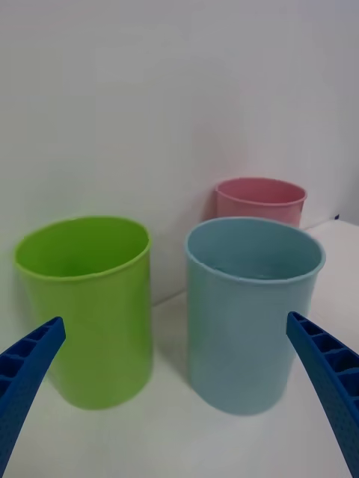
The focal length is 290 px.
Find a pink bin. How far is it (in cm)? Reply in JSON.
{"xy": [250, 203], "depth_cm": 48.8}
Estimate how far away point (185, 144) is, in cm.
50.7
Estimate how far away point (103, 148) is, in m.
0.422
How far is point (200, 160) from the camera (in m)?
0.538
